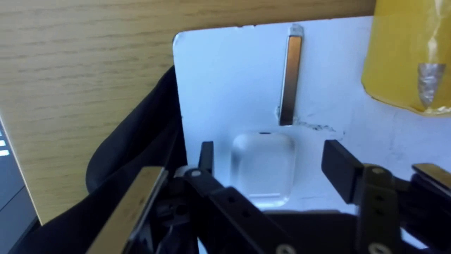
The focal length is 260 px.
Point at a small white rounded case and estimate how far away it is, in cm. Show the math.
Pixel: (264, 169)
Edge pixels: (230, 168), (294, 172)
Span in pixels = sqrt((294 - 230)^2 + (172 - 168)^2) = 64 px
Physical span: about 4.5 cm
Distance = focal length * physical span / span in pixels = 260 * 4.5 / 64 = 18.3 cm
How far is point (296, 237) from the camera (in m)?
0.082
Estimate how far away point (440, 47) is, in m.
0.122
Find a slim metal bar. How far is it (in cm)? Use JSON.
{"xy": [291, 79], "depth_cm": 16.7}
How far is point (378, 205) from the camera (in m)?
0.091
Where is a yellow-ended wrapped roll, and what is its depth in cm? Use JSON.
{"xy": [405, 60], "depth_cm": 13.7}
